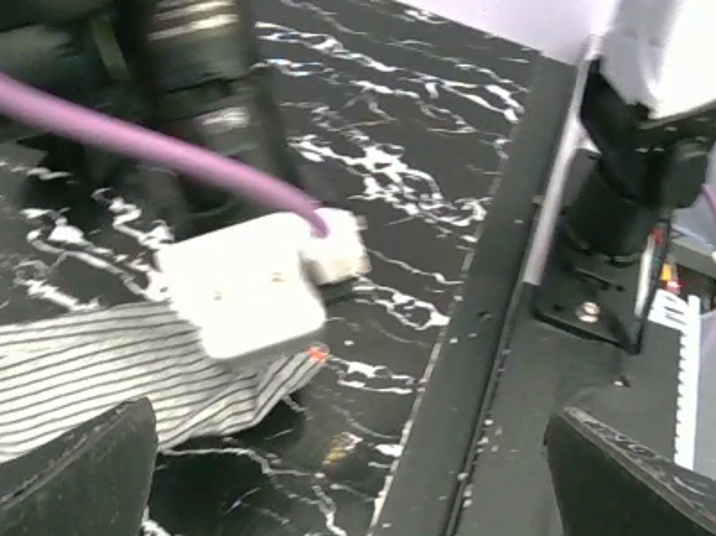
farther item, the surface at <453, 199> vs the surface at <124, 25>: the surface at <453, 199>
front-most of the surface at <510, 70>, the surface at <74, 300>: the surface at <74, 300>
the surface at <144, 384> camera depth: 37.7 cm
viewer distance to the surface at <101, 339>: 38.3 cm
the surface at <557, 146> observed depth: 61.8 cm
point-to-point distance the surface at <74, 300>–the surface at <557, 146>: 41.4 cm
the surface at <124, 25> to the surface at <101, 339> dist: 17.9 cm
